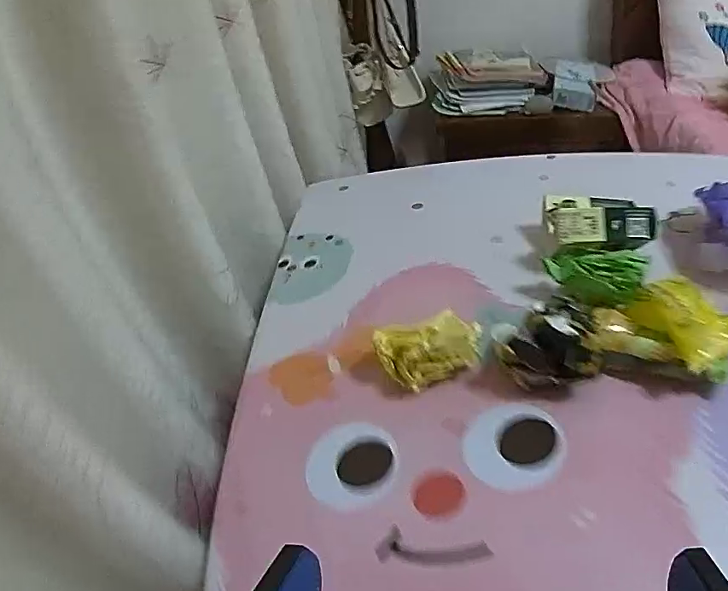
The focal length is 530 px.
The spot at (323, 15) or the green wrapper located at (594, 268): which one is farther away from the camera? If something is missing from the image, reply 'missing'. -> The spot at (323, 15), I'd say.
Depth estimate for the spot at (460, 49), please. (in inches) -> 56.1 in from the camera.
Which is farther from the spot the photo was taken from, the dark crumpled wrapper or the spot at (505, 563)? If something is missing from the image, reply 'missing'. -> The dark crumpled wrapper lies farther out.
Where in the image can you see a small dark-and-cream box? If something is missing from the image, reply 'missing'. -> (598, 223)
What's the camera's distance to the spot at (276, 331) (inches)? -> The spot at (276, 331) sits about 19.6 in away.
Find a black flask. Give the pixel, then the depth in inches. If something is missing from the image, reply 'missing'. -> missing
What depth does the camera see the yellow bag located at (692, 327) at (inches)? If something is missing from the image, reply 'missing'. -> Close to 12.8 in.
